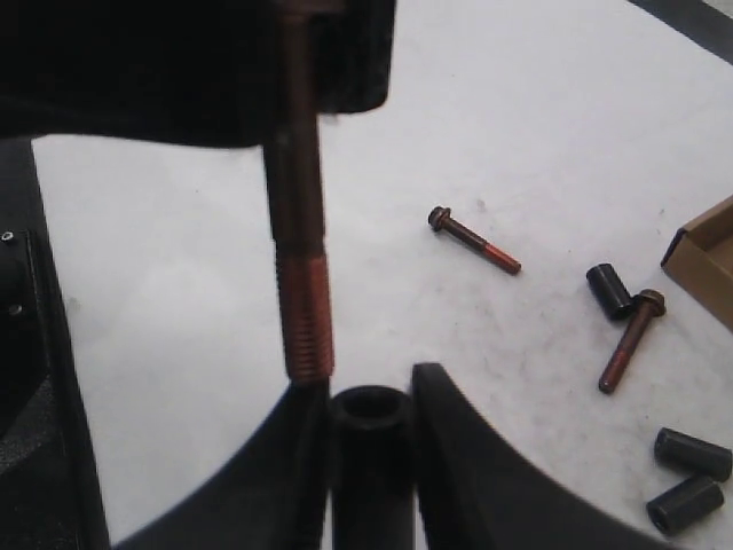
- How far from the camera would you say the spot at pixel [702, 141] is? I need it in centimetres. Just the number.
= 46.1
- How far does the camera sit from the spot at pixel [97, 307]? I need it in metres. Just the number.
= 0.394
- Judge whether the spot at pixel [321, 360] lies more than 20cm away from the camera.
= nope
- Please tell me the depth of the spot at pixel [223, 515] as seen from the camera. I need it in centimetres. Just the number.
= 6.7
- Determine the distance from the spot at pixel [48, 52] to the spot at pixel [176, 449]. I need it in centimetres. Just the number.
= 28.7
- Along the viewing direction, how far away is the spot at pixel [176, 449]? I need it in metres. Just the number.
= 0.330
